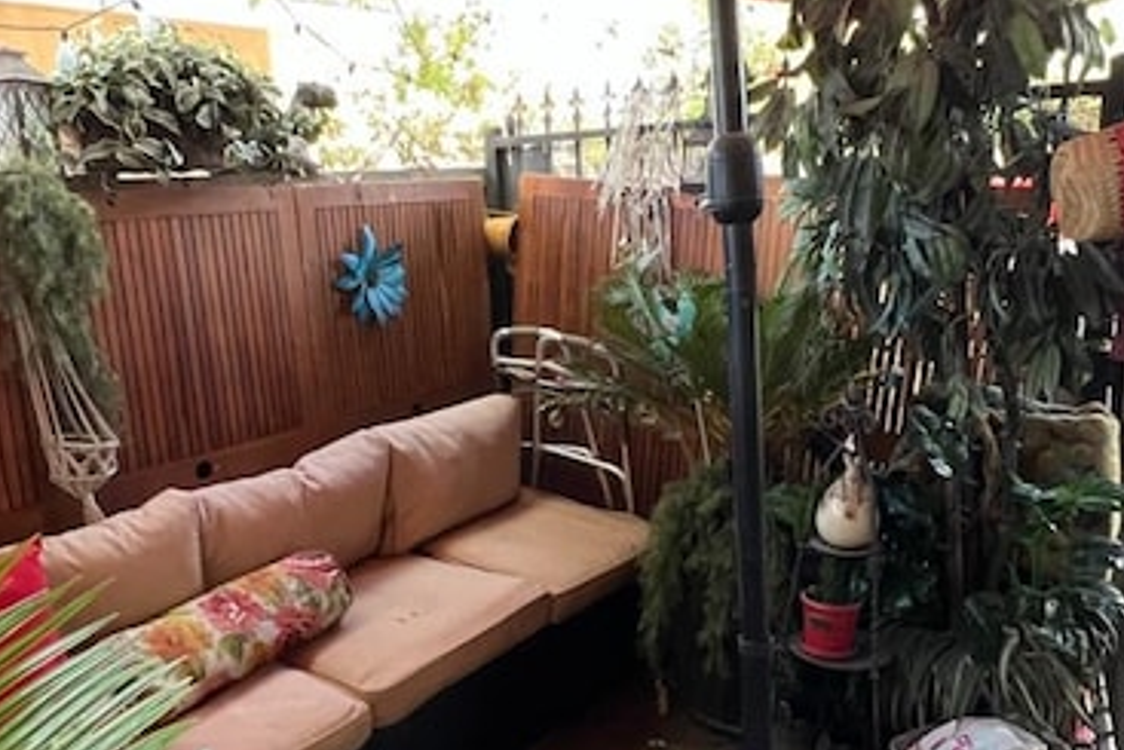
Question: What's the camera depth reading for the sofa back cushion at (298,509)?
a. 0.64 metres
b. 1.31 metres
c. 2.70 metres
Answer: c. 2.70 metres

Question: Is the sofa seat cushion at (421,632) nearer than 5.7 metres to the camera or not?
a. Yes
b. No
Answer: a. Yes

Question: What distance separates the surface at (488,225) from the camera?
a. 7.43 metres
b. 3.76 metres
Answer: b. 3.76 metres

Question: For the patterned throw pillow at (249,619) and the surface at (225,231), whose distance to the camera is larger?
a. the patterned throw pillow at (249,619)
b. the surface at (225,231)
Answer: b. the surface at (225,231)

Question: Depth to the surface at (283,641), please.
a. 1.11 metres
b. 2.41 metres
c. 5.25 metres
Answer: b. 2.41 metres

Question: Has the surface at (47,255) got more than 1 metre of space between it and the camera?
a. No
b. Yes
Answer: b. Yes

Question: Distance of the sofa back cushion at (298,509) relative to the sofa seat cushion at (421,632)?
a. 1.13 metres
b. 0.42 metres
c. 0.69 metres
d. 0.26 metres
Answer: b. 0.42 metres

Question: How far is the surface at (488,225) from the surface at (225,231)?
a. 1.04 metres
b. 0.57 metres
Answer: a. 1.04 metres

